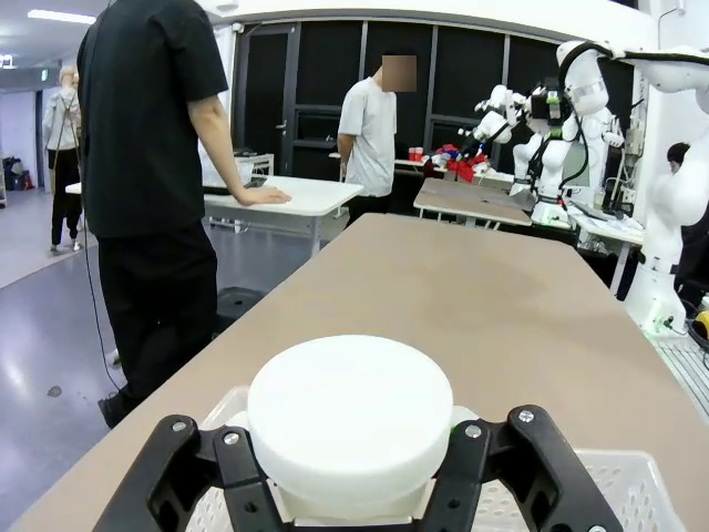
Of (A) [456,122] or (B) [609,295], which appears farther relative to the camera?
(A) [456,122]

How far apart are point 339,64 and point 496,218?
3.759 m

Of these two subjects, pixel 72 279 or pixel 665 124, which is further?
pixel 665 124

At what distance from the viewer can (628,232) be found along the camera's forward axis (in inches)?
72.81

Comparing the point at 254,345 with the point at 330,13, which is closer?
the point at 254,345

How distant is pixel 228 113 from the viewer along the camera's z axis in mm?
5047

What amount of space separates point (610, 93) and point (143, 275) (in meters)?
5.175

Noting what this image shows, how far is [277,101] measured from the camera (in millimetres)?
5010

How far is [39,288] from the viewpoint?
2285mm

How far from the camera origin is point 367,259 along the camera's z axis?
749 millimetres

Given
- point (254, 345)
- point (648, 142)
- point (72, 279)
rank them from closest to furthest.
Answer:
point (254, 345) < point (72, 279) < point (648, 142)

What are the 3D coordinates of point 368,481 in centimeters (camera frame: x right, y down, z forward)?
(0.3, 4.5, 7.9)

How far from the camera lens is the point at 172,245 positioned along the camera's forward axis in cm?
104.2

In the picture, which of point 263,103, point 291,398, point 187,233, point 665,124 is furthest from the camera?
point 263,103

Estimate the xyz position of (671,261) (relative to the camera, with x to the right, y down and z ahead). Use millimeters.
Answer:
(768, -32, 750)

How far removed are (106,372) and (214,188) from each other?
1.071m

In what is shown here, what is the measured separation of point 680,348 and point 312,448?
1.077 m

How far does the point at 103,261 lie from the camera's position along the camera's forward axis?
3.446 feet

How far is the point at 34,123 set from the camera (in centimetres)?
517.7

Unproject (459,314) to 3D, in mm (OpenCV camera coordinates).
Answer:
(152, 57, 560)

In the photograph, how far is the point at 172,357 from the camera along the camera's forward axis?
114.3 centimetres

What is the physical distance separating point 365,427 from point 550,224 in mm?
2015

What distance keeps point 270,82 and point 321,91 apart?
0.773 m
